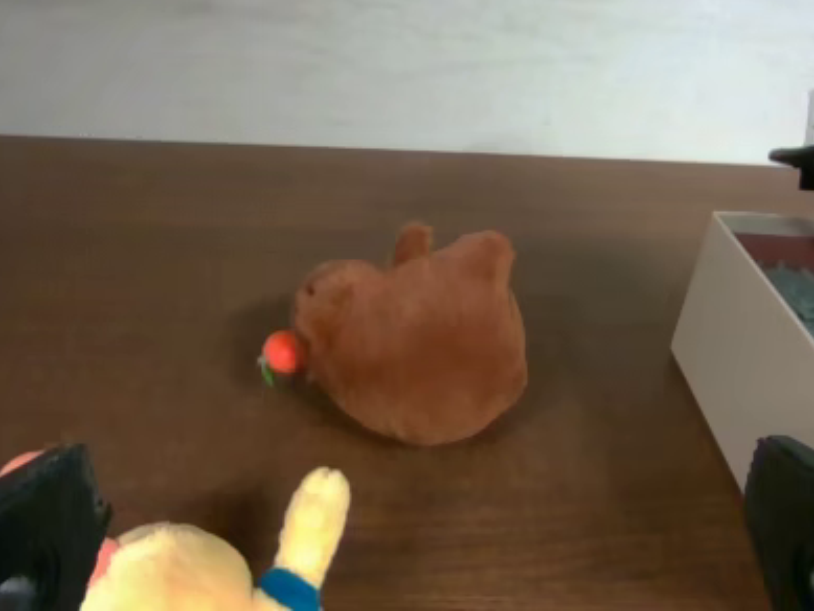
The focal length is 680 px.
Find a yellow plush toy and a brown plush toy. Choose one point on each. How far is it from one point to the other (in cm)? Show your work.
Yellow plush toy: pixel (174, 570), depth ≈ 19.8 cm
Brown plush toy: pixel (409, 329), depth ≈ 29.8 cm
Offset across the image ≈ 8.7 cm
Depth offset = 29.8 − 19.8 = 10.0 cm
Total distance = √(offset across the image² + depth offset²) = √(8.7² + 10.0²) = 13.3 cm
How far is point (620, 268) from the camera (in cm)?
47.2
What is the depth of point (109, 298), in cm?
40.8
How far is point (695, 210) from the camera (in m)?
0.557
